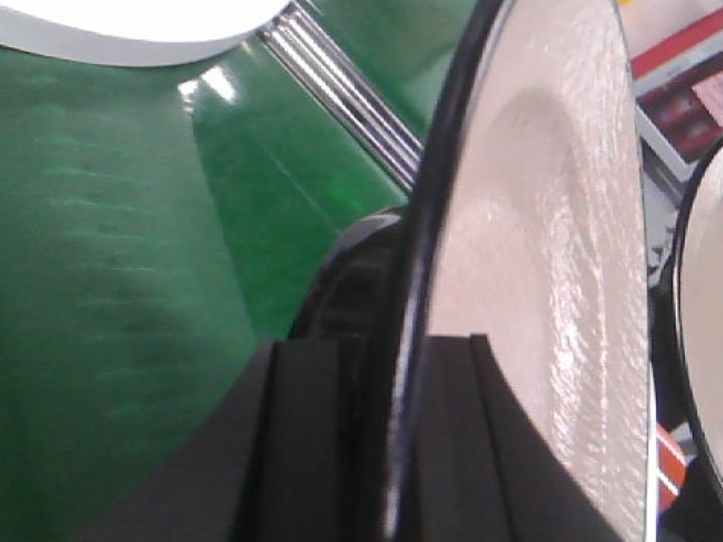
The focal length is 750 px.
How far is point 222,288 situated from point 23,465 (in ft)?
0.53

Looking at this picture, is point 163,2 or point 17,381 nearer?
point 17,381

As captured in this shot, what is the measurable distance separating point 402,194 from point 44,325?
0.37 meters

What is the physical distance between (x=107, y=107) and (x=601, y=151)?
34.0 centimetres

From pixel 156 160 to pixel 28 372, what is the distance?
162mm

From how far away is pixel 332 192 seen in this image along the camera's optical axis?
606 millimetres

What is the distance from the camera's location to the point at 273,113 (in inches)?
23.06

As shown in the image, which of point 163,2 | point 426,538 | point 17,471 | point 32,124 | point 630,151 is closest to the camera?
point 426,538

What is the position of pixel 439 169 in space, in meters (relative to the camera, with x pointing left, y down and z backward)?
(-0.010, -0.013, -0.096)

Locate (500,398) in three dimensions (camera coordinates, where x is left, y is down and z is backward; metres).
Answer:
(-0.018, 0.016, -0.097)

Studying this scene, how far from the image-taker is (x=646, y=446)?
0.26 m

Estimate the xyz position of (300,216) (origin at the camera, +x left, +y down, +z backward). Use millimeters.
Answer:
(46, -40, -564)

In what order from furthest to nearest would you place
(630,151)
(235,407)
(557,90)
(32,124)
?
1. (32,124)
2. (630,151)
3. (557,90)
4. (235,407)

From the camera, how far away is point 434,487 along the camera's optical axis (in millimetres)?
81

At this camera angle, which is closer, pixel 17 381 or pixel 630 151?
pixel 630 151

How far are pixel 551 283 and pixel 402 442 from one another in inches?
5.94

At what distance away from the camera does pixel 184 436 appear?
1.388ft

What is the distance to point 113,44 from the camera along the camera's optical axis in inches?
17.62

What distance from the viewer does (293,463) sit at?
0.09 meters

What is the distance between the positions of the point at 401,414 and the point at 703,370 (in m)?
0.33

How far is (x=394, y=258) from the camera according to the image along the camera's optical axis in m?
0.09

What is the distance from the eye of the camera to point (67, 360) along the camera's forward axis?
0.39m

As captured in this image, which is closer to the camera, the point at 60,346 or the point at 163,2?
the point at 60,346
